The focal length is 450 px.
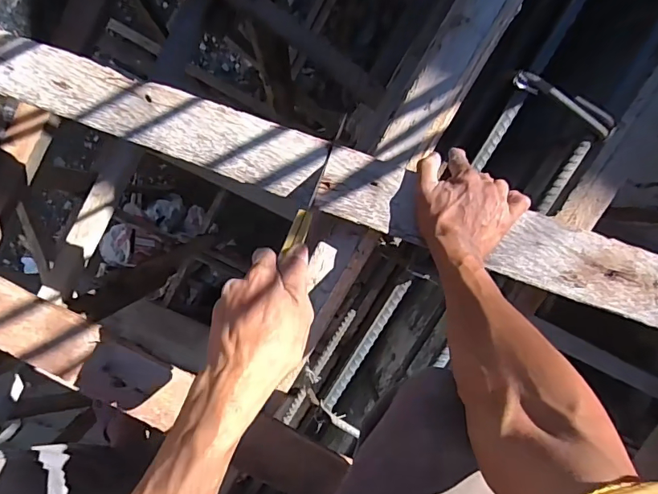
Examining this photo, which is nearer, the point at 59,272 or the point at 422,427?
the point at 422,427

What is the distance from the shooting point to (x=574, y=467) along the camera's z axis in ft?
0.738

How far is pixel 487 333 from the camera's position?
1.105 ft

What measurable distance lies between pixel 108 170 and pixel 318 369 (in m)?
0.578

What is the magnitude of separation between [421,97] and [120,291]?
92.6 cm

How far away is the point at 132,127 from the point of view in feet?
1.705

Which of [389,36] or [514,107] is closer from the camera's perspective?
[514,107]

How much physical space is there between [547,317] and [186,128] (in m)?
2.570

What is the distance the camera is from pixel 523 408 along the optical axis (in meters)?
0.280

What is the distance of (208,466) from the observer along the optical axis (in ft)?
0.909

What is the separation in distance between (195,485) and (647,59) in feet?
2.120

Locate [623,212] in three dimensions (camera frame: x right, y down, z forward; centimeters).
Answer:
(66.2, -7.7, 105.6)

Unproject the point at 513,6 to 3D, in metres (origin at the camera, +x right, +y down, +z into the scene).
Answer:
(0.214, -0.280, 0.548)

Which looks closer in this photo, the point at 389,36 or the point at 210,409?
the point at 210,409

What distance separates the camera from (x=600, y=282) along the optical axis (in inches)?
19.88

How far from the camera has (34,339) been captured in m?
0.484

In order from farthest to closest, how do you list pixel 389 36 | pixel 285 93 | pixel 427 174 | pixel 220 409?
pixel 285 93, pixel 389 36, pixel 427 174, pixel 220 409

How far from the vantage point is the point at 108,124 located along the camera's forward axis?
1.703 feet

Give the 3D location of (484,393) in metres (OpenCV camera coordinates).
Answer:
(0.103, 0.098, 0.304)

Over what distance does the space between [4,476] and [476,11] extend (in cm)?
73.1

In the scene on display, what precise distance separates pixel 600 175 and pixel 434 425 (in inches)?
16.85

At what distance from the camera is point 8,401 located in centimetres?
94.8

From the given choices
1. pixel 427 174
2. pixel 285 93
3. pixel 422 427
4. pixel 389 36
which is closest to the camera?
pixel 422 427
